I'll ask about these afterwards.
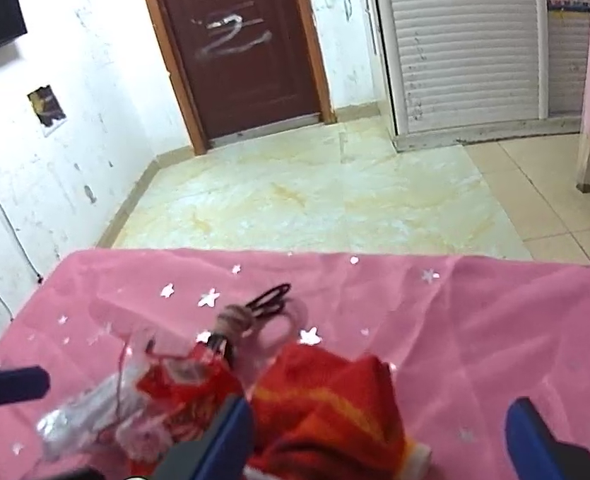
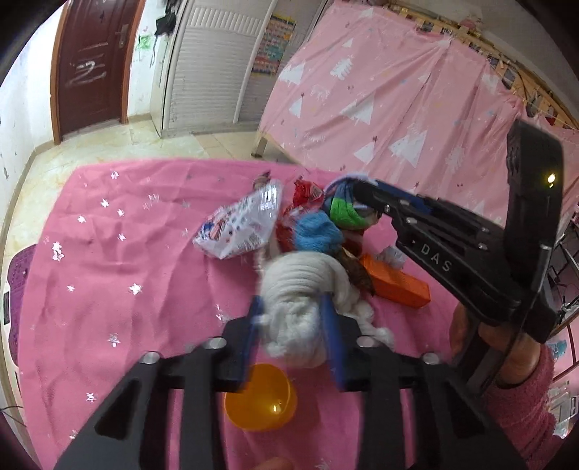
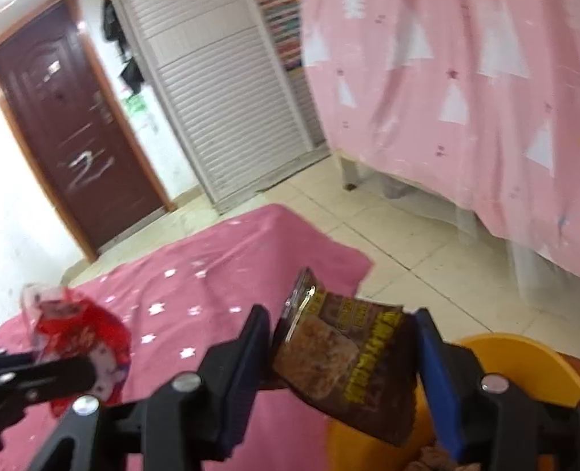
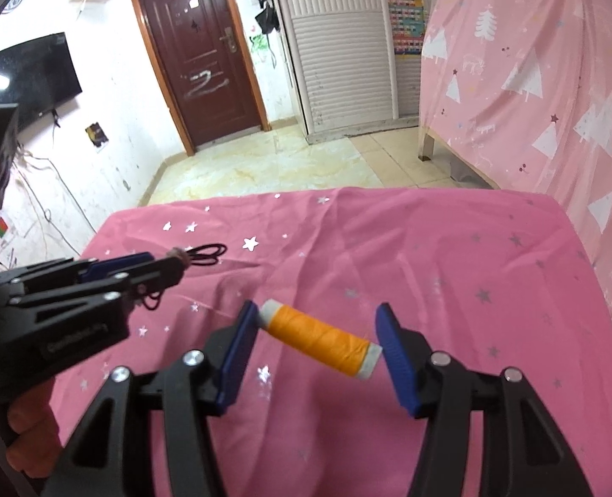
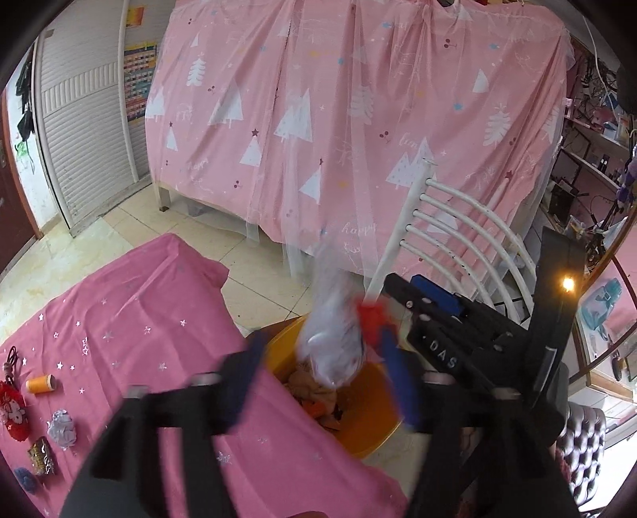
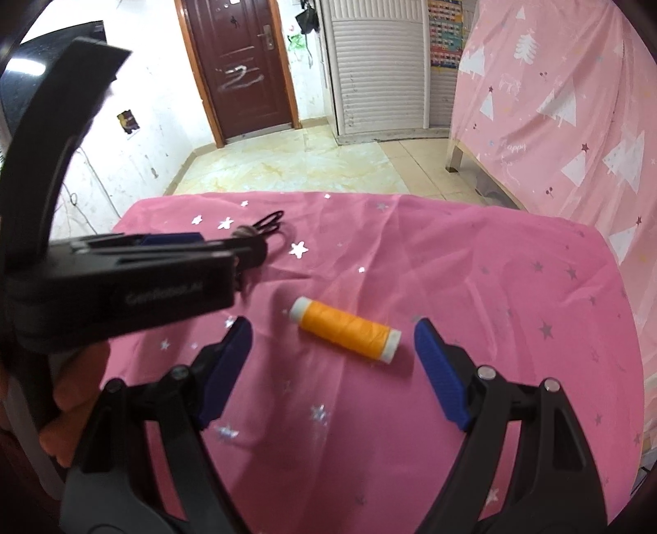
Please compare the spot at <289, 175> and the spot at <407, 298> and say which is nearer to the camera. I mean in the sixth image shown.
the spot at <407, 298>
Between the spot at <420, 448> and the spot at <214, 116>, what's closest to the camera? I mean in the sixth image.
the spot at <420, 448>
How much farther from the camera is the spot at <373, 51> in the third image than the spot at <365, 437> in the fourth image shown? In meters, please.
1.0 metres
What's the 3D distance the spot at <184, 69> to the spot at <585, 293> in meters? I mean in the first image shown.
2.7 metres
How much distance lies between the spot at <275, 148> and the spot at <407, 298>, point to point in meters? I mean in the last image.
2.2 metres
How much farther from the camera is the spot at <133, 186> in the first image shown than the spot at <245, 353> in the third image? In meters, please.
2.4 metres
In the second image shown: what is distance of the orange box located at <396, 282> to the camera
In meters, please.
0.2 metres
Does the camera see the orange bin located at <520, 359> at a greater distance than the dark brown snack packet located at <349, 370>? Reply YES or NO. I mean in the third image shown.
YES
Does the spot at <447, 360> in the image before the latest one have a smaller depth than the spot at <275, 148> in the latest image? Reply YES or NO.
YES
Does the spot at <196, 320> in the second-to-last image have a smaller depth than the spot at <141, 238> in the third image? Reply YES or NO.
YES
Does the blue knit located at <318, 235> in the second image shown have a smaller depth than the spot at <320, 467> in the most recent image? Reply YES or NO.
NO
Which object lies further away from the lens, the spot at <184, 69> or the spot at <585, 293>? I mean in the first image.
the spot at <184, 69>
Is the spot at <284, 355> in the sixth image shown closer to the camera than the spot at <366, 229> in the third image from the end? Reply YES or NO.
YES
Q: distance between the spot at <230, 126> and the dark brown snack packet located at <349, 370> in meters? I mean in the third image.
2.2 metres
